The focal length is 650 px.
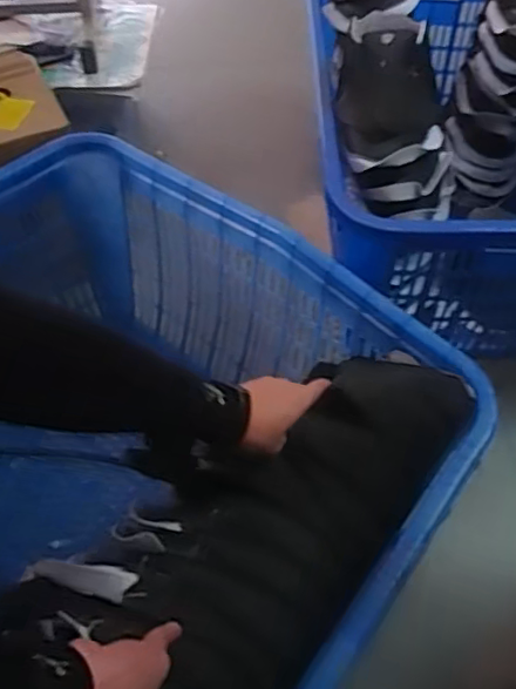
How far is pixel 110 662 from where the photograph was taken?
0.599 m

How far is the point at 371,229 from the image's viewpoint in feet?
2.783

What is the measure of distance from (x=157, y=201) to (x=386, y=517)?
0.556 m

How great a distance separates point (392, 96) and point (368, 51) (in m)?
0.116

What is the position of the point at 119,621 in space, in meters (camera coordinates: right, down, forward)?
(-0.125, 0.250, 0.696)

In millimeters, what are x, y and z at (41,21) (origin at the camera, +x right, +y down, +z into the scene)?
(-491, -735, 1441)

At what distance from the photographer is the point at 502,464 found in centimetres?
109.9

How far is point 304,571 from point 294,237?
39.9 centimetres

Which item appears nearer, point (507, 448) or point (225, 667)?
point (225, 667)

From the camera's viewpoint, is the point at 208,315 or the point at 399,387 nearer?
the point at 399,387

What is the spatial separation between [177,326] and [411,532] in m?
0.641

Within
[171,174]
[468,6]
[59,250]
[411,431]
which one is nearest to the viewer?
[411,431]

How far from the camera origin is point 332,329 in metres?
0.916

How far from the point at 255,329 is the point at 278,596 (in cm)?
43.4

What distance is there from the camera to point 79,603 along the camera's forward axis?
2.317ft

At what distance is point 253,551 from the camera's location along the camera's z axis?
0.746m

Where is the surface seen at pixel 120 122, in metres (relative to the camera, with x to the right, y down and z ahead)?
(-0.284, -0.464, 1.335)

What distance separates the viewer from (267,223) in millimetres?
885

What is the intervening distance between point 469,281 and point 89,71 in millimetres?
897

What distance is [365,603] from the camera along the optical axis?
2.041 ft

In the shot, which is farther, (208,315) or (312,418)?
(208,315)

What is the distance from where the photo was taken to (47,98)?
1135mm

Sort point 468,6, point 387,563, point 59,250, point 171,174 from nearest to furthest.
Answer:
1. point 387,563
2. point 171,174
3. point 59,250
4. point 468,6
